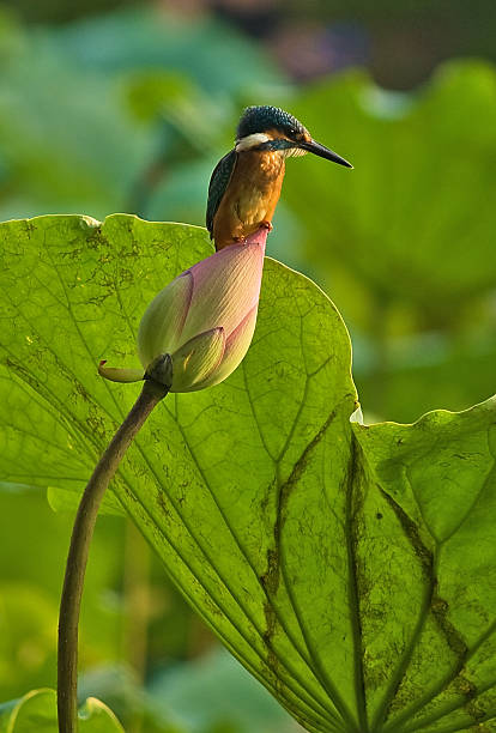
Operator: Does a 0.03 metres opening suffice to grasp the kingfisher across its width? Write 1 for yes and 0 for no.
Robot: 0
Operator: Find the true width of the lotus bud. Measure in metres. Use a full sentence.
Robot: From the image, the width of the lotus bud is estimated at 0.07 metres.
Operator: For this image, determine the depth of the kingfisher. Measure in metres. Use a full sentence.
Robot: Seen from the camera, the kingfisher lies at a depth of 1.28 metres.
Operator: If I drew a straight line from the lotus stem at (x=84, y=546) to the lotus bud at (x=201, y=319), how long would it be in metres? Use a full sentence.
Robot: A string stretched from the lotus stem at (x=84, y=546) to the lotus bud at (x=201, y=319) would measure 0.18 metres.
